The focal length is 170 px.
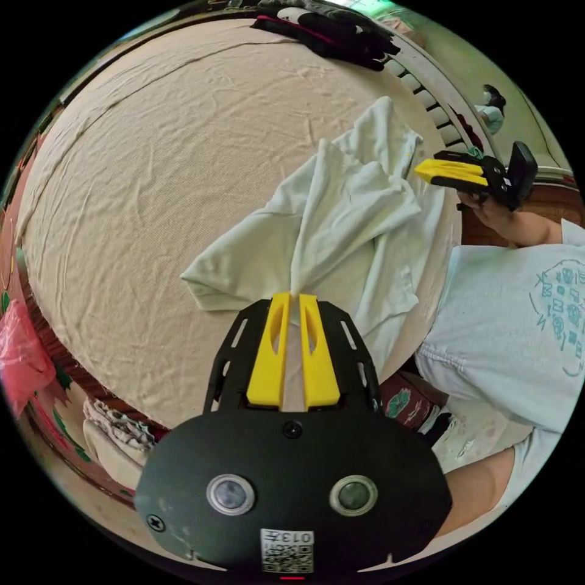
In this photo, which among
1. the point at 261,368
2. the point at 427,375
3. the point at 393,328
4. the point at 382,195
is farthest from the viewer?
the point at 427,375

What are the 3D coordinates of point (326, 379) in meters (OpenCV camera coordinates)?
(0.013, 0.036, 0.068)

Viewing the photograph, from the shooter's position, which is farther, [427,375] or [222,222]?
[427,375]

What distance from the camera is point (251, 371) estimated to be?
7.0cm

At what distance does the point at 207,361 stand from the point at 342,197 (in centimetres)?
26.7

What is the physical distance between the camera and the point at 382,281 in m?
0.24

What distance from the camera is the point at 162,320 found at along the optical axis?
5.90 inches

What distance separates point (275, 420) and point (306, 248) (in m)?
0.17

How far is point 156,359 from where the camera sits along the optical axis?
150 millimetres

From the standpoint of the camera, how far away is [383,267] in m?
0.24

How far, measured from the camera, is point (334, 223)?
198 millimetres

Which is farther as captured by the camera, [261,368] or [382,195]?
[382,195]

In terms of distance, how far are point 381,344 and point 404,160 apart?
364mm

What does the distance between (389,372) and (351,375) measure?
1.020 ft

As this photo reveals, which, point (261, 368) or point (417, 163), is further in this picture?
point (417, 163)

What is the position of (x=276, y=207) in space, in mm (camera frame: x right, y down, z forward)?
(-20, -92, 163)

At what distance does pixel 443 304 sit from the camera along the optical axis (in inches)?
13.76

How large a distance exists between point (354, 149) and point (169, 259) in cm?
29.1

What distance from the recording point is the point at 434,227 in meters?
0.29

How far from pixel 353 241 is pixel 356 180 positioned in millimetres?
95

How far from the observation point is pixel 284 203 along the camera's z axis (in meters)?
0.17

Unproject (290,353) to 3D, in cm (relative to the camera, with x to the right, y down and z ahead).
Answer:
(-0.6, 7.2, 21.3)

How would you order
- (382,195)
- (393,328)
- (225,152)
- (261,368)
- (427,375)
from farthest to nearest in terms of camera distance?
(427,375) → (393,328) → (382,195) → (225,152) → (261,368)
